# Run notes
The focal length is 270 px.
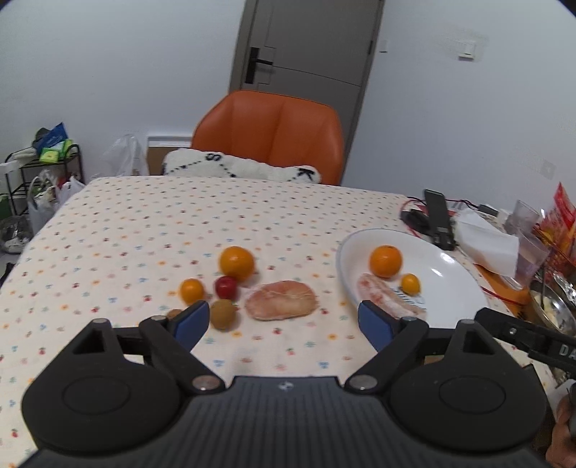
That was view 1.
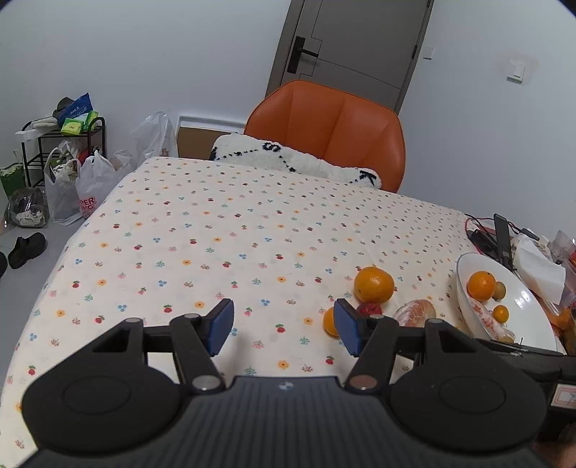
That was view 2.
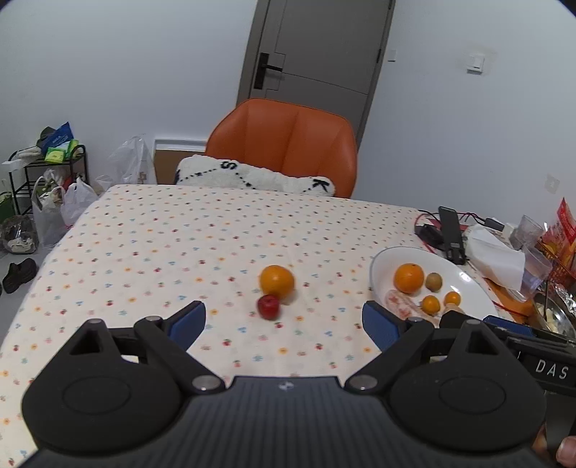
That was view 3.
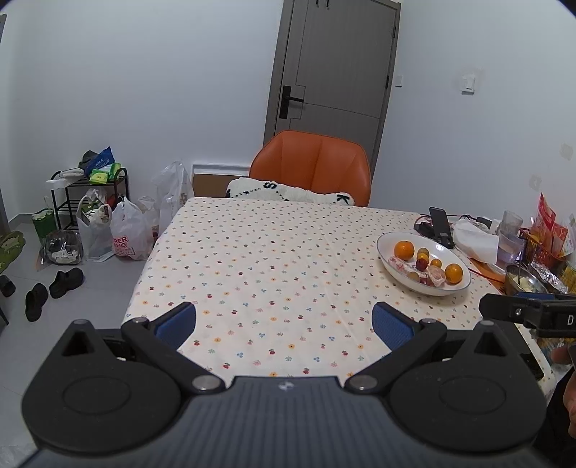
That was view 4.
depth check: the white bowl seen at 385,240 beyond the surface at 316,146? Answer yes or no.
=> No.
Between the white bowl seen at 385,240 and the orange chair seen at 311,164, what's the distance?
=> 61.5 centimeters.
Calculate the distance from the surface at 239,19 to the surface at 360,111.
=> 109.5 centimeters.
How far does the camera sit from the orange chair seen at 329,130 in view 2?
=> 75.8 centimeters.
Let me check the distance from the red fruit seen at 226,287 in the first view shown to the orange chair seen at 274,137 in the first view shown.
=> 67.8 centimeters.
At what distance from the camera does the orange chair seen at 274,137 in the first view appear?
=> 81.0 centimeters.
